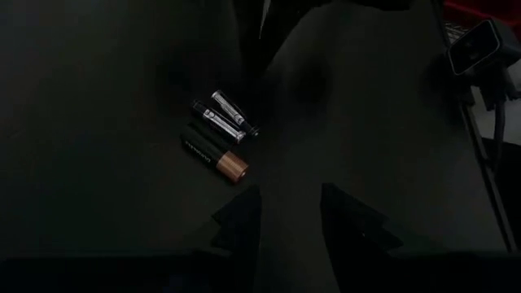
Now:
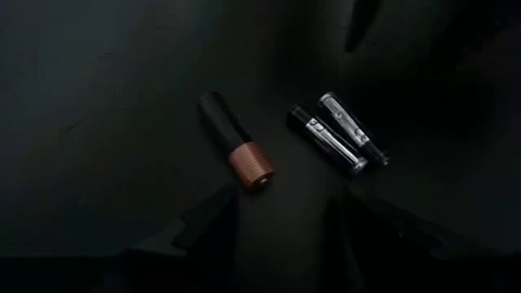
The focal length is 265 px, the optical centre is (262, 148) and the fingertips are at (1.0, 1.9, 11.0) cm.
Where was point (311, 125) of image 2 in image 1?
[206, 114]
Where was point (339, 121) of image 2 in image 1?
[225, 110]
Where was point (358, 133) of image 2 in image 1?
[237, 117]
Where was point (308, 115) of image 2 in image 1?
[204, 108]
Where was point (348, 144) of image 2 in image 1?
[232, 123]
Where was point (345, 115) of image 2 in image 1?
[228, 106]
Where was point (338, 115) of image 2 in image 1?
[223, 105]
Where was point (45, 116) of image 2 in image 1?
out of view
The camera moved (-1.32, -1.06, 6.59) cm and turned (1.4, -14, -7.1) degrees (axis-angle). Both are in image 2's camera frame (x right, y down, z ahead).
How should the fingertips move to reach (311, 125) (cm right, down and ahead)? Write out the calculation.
In image 1: (206, 114)
Lens distortion: small
Without the rotation = (206, 114) rotated by (-1.4, 14, 7.1) degrees = (276, 119)
Disparity in x = 276 − 311 = -35 px
Pixels from centre = 276 − 262 = 14 px
Depth = (focal length × move right − pixels from centre × move ahead) ÷ disparity = (265 × (-1.32) − 14 × 6.59) ÷ (-35) = (-349.8 − 92.26) ÷ (-35) = -442.06 ÷ (-35) = 12.6 cm
Right of the camera = (x − centre x) × depth ÷ focal length = (311 − 262) × 12.6 ÷ 265 = 2.3 cm
Down from the camera = (y − centre y) × depth ÷ focal length = (125 − 148) × 12.6 ÷ 265 = -1.1 cm
Offset = (right, down, depth) − fingertips = (2.3, -1.1, 12.6) − (1.0, 1.9, 11.0) = (1.3, -3.0, 1.6) cm
Between the fingers? no
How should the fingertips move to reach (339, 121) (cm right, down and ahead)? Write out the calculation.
In image 1: (225, 110)
Lens distortion: small
Without the rotation = (225, 110) rotated by (-1.4, 14, 7.1) degrees = (295, 116)
Disparity in x = 295 − 339 = -44 px
Pixels from centre = 295 − 262 = 33 px
Depth = (focal length × move right − pixels from centre × move ahead) ÷ disparity = (265 × (-1.32) − 33 × 6.59) ÷ (-44) = (-349.8 − 217.47) ÷ (-44) = -567.27 ÷ (-44) = 12.9 cm
Right of the camera = (x − centre x) × depth ÷ focal length = (339 − 262) × 12.9 ÷ 265 = 3.7 cm
Down from the camera = (y − centre y) × depth ÷ focal length = (121 − 148) × 12.9 ÷ 265 = -1.3 cm
Offset = (right, down, depth) − fingertips = (3.7, -1.3, 12.9) − (1.0, 1.9, 11.0) = (2.7, -3.2, 1.9) cm
Between the fingers? no
